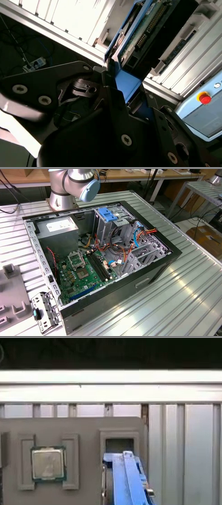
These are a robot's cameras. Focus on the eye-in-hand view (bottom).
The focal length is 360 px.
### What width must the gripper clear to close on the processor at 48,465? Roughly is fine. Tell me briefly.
Approximately 0.04 meters.

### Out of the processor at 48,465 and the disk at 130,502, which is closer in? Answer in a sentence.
The disk is closer to the camera.

